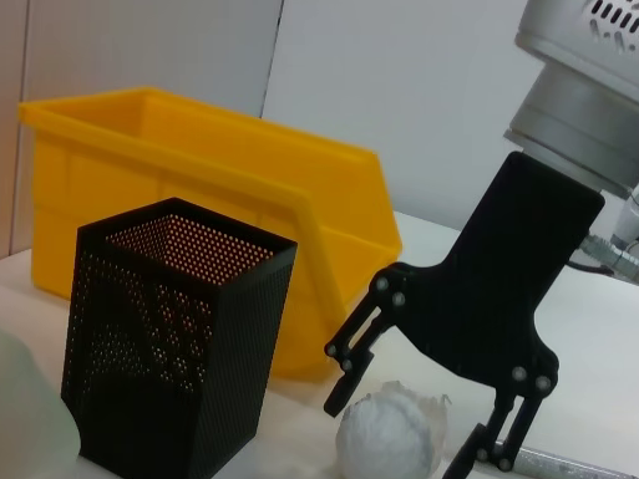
direct distance the surface at column 165, row 1–the paper ball seen at column 386, row 444:
0.421 m
range offset the surface at column 223, row 190 behind the surface at column 186, row 336:
0.105 m
camera-to-paper ball seen at column 386, row 444 distance:
0.342 m
range to the surface at column 468, row 55:
0.799 m
